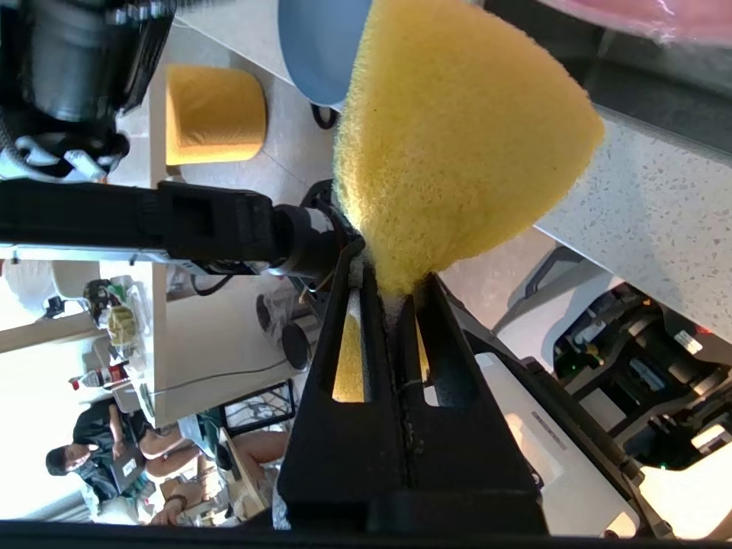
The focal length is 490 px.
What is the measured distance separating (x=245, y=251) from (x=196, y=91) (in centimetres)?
189.4

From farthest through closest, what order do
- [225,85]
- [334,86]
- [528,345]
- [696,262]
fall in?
[225,85]
[528,345]
[334,86]
[696,262]

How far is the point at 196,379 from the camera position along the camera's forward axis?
1.69 m

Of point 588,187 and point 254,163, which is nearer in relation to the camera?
point 588,187

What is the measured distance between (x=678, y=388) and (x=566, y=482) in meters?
0.69

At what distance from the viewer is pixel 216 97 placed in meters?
2.18

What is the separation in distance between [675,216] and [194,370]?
1.65 metres

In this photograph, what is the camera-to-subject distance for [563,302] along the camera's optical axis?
109.2 cm

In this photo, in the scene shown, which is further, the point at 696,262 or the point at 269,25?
the point at 269,25

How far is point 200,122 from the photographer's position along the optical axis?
2131 mm

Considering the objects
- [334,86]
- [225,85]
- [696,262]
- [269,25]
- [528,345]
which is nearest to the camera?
[696,262]

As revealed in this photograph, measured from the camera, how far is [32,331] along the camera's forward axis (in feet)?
11.76

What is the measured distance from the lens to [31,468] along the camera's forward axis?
339.7 cm

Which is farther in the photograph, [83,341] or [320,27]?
[83,341]

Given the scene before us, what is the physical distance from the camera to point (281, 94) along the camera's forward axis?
7.297ft

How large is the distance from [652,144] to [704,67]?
0.663 feet

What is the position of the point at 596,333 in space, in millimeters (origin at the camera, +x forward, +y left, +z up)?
(1074, -489, -126)

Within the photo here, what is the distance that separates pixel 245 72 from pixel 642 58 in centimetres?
217.6

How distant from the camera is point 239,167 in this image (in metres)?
2.64

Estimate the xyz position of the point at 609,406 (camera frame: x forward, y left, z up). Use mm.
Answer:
(988, -476, -260)

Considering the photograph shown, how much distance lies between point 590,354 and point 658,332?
0.14 metres

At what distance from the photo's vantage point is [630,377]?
3.254ft

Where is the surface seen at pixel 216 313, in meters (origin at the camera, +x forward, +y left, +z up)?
(2.003, 0.623, -0.162)
